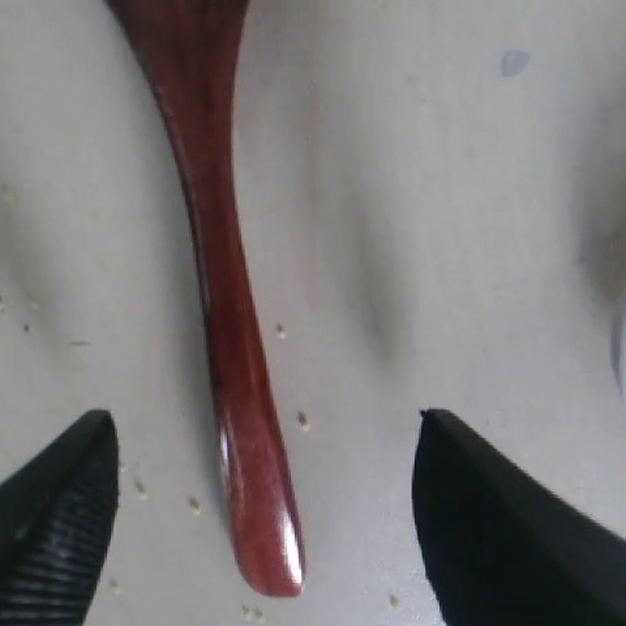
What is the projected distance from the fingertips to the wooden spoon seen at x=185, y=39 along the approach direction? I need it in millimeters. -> About 6 mm along the axis.
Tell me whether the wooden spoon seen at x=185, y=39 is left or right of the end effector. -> Left, judging by the image.
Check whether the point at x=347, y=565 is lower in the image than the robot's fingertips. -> Yes.
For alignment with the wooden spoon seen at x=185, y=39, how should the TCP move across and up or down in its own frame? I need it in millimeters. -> Go 13 mm left and 73 mm up.
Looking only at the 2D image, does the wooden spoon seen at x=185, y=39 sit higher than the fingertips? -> Yes.
